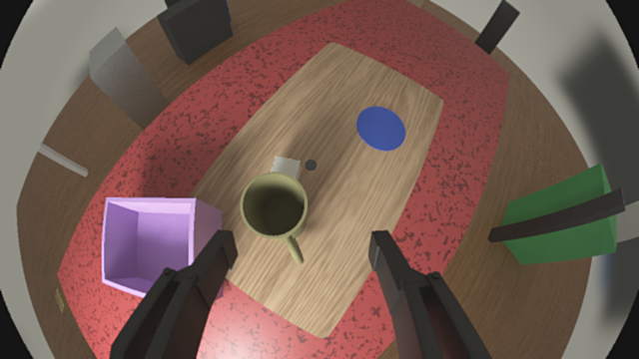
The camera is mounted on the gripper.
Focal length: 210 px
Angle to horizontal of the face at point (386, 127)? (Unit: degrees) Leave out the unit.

0

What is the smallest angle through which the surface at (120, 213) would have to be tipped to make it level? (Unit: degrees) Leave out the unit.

90

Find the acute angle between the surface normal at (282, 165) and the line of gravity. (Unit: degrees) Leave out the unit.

0

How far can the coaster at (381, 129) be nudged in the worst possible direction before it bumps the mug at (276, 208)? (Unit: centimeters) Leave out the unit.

16.2

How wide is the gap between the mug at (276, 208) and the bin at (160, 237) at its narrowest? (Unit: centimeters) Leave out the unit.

6.9

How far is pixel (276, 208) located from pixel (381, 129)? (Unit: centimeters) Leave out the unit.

24.7

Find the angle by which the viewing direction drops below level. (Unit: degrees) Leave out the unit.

71

